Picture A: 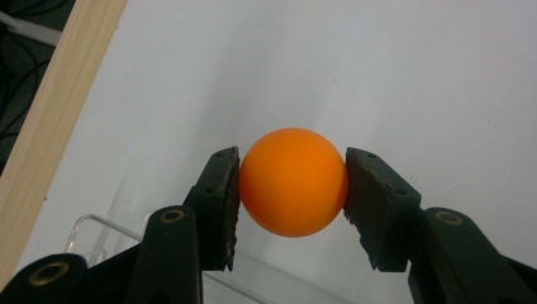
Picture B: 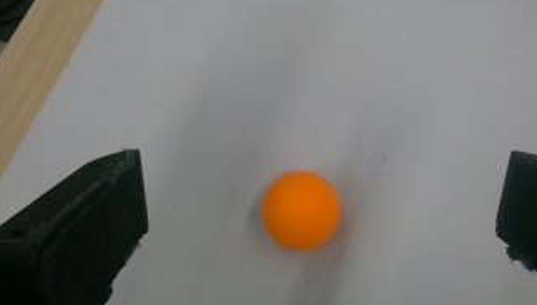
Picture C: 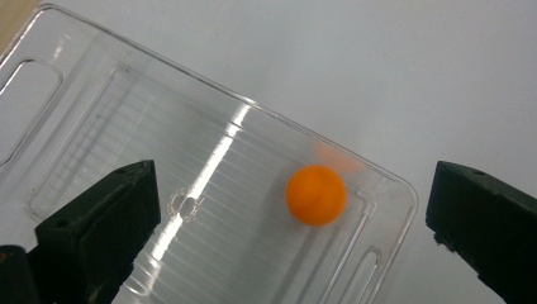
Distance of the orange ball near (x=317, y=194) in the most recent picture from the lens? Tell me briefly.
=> 6.8 inches or so.
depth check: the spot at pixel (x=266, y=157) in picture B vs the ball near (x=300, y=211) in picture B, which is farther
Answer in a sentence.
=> That would be the spot at pixel (x=266, y=157) in picture B.
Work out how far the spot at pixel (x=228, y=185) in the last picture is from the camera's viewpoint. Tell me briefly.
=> Estimated at 8.8 inches.
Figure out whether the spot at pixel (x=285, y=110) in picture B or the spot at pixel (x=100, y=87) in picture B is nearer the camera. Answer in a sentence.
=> I'd say the spot at pixel (x=285, y=110) in picture B.
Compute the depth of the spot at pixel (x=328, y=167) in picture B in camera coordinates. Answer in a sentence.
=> I'd say 8.5 inches.
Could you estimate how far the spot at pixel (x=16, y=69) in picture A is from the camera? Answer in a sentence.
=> I'd say 49.8 inches.
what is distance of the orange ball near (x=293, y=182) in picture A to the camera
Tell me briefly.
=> Depth: 3.1 inches.
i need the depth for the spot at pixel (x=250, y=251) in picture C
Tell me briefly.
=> 8.3 inches, roughly.
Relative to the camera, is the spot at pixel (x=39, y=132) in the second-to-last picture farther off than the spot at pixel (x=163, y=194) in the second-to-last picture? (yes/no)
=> yes
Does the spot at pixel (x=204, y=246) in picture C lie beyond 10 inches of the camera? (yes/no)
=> no
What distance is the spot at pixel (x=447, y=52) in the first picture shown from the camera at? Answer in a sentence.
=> The spot at pixel (x=447, y=52) in the first picture shown sits about 9.1 inches away.
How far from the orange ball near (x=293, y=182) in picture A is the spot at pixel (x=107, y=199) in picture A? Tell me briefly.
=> Roughly 10.8 inches in a straight line.
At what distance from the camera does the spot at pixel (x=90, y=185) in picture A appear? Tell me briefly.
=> Somewhere near 11.5 inches.
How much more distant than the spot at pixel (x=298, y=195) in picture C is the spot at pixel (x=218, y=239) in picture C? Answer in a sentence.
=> The gap is 1.5 inches.
